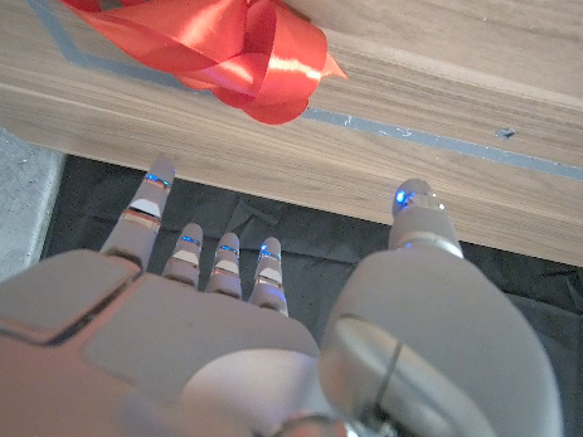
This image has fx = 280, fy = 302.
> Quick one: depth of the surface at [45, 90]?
31.7 centimeters
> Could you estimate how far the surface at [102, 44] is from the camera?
24.2 centimeters
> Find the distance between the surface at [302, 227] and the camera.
60.8 centimeters
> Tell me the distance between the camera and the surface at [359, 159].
35.1 centimeters
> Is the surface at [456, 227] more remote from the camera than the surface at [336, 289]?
no
